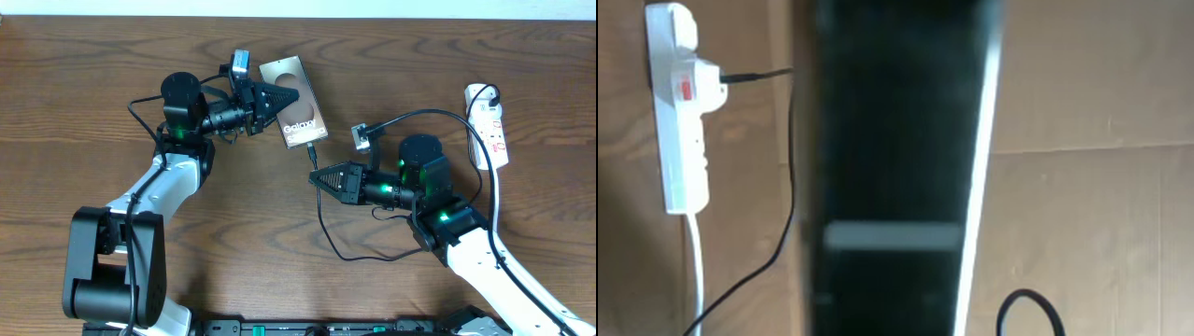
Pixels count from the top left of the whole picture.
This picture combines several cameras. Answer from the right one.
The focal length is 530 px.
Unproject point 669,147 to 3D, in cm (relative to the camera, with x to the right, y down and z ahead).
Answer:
(-22.6, -2.0, 51.3)

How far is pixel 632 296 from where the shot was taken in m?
0.450

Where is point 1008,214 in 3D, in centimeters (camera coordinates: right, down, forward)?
(19.7, 8.1, 93.1)

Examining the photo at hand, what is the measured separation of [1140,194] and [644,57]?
31.48 inches

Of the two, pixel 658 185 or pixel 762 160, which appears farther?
pixel 762 160

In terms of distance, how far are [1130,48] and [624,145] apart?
2.592 ft

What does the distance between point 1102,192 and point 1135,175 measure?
6.1 cm

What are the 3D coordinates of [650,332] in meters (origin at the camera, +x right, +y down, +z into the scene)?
(-0.230, 0.154, 0.479)

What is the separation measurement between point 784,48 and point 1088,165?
57.9 cm

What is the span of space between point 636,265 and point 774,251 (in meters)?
0.450

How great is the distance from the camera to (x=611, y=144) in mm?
429

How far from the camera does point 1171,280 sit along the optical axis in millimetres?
928

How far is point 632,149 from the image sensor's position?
461 mm

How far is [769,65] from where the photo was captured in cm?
93.9

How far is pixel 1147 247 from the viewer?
3.034 ft

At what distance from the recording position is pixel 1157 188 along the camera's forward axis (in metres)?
0.914

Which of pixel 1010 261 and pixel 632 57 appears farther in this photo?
pixel 1010 261

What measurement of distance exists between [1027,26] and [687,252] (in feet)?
2.127

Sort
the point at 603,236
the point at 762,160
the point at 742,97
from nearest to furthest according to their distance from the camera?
the point at 603,236, the point at 742,97, the point at 762,160

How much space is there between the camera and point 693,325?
527mm

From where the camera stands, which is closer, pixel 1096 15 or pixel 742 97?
pixel 742 97

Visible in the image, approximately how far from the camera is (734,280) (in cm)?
70.0

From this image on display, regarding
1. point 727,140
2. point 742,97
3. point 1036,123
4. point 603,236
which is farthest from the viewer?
point 1036,123
